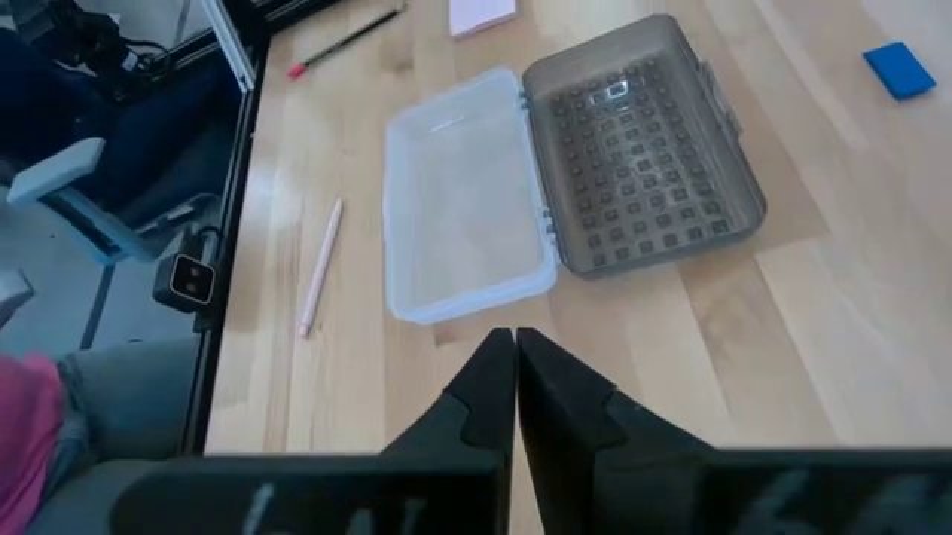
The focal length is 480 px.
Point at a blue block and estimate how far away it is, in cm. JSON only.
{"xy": [908, 80], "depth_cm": 32.8}
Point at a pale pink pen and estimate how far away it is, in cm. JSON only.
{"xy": [308, 312], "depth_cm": 43.5}
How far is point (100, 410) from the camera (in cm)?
70.6
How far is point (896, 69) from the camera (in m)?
0.334
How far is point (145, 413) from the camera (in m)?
0.712
